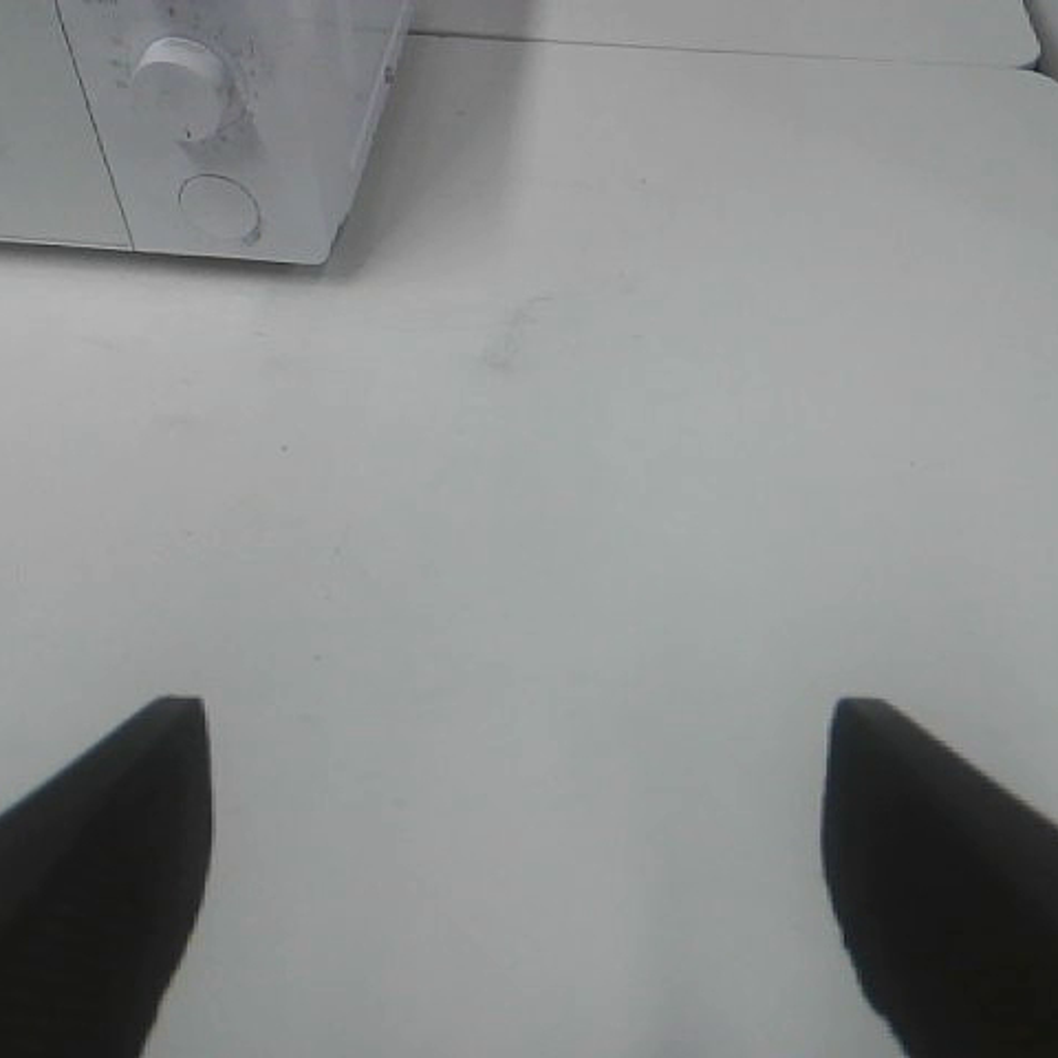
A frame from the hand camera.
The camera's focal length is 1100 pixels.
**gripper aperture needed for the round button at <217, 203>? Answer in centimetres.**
Roughly 3.5cm

